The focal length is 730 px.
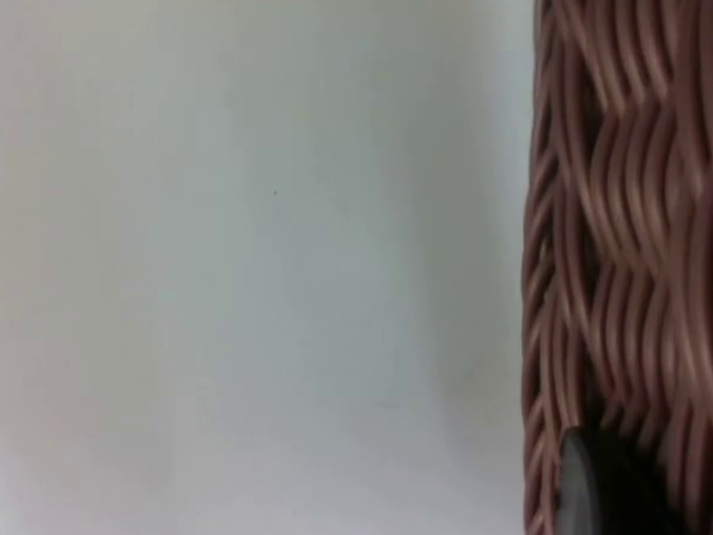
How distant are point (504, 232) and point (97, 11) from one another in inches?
7.62

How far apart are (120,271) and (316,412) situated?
9.6 centimetres

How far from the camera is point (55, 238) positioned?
0.885ft

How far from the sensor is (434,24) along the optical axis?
0.334m

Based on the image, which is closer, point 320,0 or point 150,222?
point 150,222

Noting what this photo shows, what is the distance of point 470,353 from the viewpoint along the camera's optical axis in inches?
12.94

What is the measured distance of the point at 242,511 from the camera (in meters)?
0.287

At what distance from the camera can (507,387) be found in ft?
1.097

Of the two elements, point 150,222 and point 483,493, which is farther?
point 483,493

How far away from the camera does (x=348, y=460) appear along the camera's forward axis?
11.99 inches

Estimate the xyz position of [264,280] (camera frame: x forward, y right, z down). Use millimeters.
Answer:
(297, -37, 5)

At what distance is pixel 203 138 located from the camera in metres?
0.292

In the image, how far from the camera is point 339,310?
30.8 cm

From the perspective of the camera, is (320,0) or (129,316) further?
(320,0)

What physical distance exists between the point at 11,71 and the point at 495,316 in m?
0.220

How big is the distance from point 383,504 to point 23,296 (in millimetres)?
164

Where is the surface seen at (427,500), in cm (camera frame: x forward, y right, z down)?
(31.6, 3.1, 10.0)

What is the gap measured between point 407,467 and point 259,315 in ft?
0.302

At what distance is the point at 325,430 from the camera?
11.88 inches

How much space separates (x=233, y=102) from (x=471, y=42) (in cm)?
11.7

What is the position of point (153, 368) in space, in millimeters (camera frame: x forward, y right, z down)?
(279, -77, 38)
